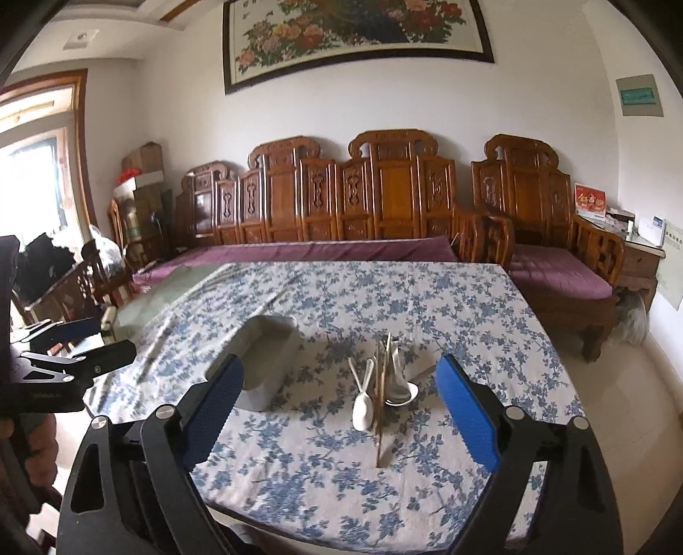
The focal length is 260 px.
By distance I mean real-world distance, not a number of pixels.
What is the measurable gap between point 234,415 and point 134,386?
28.4 cm

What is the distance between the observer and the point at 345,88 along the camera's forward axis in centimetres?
126.1

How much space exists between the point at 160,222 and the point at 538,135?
8.718 ft

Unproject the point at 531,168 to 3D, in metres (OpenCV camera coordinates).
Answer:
(1.120, -0.698, 1.116)

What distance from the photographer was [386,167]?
137.6 centimetres

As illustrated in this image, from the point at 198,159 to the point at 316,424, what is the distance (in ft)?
6.903

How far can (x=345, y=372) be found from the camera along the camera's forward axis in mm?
457

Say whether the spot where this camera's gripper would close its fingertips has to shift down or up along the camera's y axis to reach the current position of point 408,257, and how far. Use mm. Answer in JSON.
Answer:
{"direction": "up", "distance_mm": 180}

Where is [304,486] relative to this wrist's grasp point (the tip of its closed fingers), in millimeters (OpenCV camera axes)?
(-47, 218, 136)

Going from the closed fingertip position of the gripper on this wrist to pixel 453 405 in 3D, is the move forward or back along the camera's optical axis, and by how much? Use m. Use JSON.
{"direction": "back", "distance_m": 0.034}

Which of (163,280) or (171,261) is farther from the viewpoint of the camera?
(171,261)

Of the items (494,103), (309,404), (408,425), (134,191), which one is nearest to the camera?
(408,425)

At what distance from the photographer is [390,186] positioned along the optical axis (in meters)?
1.398

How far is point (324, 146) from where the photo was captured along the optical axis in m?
1.466

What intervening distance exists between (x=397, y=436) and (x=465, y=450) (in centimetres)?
10.3

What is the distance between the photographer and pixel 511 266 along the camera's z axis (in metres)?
0.922

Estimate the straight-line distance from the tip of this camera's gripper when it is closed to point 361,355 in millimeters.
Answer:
377

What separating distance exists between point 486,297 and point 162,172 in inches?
95.22

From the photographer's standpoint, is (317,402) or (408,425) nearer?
(408,425)

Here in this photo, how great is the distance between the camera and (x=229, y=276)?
0.905m

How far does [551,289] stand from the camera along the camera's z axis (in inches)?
31.03

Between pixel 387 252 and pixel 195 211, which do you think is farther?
pixel 195 211

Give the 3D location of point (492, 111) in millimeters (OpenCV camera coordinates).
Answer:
(896, -1041, 1089)

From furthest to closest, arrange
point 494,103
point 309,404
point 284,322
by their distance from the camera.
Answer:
point 494,103 → point 284,322 → point 309,404

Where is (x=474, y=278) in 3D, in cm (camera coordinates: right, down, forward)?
(40.2, -3.0, 71.8)

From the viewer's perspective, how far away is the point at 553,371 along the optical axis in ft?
1.175

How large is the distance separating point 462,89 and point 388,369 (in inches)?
62.47
